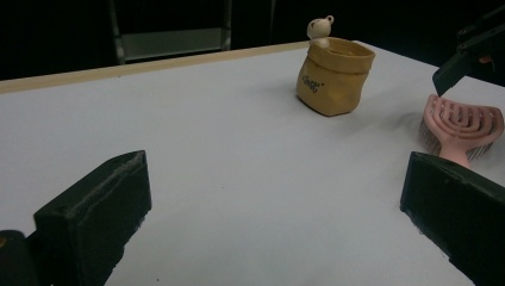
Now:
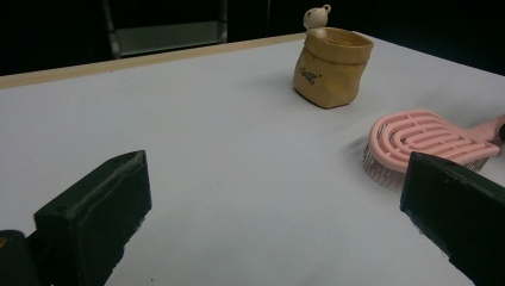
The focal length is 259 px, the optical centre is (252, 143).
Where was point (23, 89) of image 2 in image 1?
[33, 93]
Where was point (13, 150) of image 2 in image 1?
[24, 152]
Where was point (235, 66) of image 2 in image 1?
[239, 73]
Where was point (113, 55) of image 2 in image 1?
[118, 60]
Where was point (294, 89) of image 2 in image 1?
[297, 97]
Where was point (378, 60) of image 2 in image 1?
[379, 69]
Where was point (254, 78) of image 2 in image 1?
[258, 85]
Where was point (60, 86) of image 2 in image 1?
[69, 90]
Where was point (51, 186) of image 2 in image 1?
[60, 187]
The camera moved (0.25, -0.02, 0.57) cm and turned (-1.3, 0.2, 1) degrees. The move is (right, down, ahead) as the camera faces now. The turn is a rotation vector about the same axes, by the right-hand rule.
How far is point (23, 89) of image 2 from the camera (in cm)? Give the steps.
Same point in image 1: (33, 93)
Lens distortion: small
Corrected for the turn = (33, 93) rotated by (1.3, -0.2, -1) degrees = (30, 91)
Shift in x = 30 - 23 = 7 px, too small to triangulate
Depth: about 29.4 cm
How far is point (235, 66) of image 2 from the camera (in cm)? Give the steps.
Same point in image 1: (239, 73)
Lens distortion: small
Corrected for the turn = (239, 73) rotated by (1.3, -0.2, -1) degrees = (237, 67)
Shift in x = 237 - 235 = 2 px, too small to triangulate
Depth: about 40.5 cm
